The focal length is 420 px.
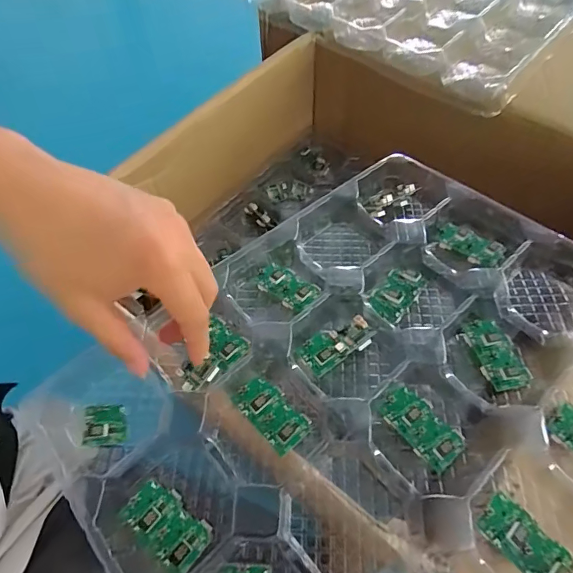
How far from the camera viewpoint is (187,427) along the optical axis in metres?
0.306

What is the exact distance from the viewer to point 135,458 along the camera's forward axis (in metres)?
0.296

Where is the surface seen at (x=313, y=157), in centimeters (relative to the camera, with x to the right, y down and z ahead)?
(4.1, -20.0, 64.9)

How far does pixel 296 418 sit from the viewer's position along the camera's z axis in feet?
0.992

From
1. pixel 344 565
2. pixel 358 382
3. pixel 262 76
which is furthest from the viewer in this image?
pixel 262 76

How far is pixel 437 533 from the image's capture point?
0.884 ft

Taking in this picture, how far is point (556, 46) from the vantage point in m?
0.491

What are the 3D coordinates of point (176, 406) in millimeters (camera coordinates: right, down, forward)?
(-82, 89, 312)

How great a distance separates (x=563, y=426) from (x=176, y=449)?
0.891ft

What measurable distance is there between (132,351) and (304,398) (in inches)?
5.22

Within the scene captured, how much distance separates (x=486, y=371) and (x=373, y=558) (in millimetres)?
152

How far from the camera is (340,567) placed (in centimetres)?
26.3

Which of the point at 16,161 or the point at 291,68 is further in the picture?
the point at 291,68

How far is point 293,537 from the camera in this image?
27.0cm

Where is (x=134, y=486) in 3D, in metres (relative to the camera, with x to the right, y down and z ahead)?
(-0.104, 0.136, 0.286)

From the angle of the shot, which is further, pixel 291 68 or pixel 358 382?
pixel 291 68

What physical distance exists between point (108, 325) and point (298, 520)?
0.175 metres

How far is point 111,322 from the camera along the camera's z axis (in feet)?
0.761

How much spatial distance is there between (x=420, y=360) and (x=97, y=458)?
24.9cm

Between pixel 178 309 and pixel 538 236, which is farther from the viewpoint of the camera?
pixel 538 236

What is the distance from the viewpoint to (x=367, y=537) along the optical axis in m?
0.272

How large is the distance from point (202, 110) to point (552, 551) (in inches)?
19.64

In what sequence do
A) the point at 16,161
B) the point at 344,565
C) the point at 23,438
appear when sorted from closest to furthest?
1. the point at 16,161
2. the point at 344,565
3. the point at 23,438
